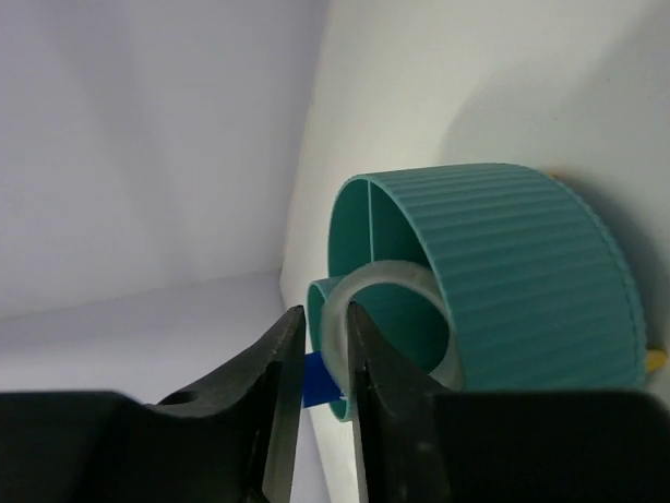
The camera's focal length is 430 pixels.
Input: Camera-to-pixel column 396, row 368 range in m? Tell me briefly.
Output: 0.088m or so.
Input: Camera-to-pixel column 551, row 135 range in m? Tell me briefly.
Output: 0.201m or so.
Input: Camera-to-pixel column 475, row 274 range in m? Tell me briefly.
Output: 0.137m or so.
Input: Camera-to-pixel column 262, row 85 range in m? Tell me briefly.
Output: 0.588m or so.
